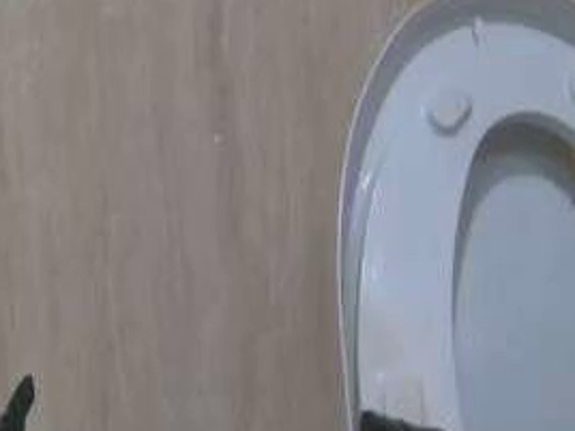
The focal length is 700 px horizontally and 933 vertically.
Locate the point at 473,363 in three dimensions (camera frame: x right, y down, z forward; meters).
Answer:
(0.157, 0.097, 0.650)

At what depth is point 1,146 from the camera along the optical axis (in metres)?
0.841

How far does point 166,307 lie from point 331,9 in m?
0.362

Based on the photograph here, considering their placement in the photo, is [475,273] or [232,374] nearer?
[475,273]

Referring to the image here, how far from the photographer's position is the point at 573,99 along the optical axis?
0.662 metres

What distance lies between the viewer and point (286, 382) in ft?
2.963

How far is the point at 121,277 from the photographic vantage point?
86.6 cm

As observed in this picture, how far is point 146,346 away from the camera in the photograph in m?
0.868

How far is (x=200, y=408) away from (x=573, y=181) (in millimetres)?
465

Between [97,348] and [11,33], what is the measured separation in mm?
324

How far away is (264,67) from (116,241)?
256mm

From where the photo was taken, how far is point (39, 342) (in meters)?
0.841

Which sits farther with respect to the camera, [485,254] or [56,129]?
[56,129]

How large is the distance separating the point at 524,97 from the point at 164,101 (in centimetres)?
43.2

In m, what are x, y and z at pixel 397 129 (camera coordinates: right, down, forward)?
(0.092, -0.058, 0.639)

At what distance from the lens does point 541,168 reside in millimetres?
676

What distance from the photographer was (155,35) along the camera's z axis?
34.82 inches

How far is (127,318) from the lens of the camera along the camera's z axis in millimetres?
865

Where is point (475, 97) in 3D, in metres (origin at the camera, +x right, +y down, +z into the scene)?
(0.160, -0.079, 0.652)

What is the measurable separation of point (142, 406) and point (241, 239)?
0.203m

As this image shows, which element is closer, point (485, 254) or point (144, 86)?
point (485, 254)
